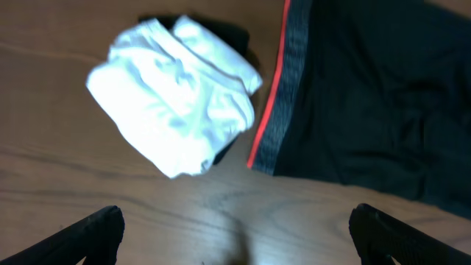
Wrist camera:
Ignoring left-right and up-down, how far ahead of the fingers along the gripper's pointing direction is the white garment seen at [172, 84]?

26.0 centimetres

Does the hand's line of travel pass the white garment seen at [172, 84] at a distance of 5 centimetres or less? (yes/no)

No

